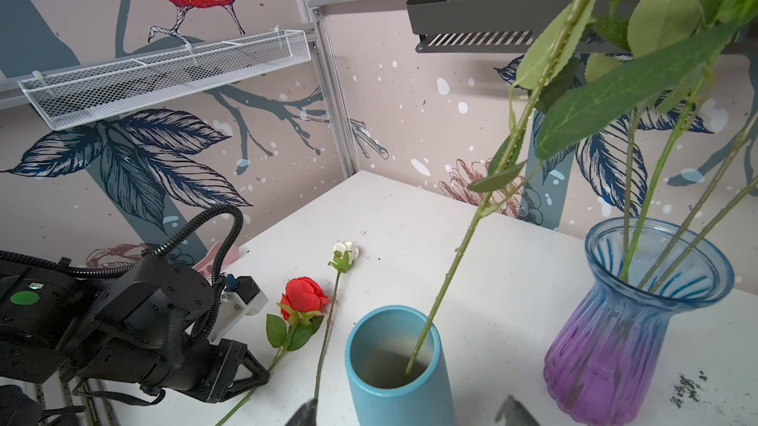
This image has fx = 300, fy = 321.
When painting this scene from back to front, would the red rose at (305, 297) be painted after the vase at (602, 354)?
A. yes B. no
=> B. no
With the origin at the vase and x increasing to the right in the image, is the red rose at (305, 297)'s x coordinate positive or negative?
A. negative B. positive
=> A. negative
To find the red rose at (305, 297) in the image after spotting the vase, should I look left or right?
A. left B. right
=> A. left
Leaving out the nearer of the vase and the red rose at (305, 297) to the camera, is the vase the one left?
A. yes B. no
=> B. no
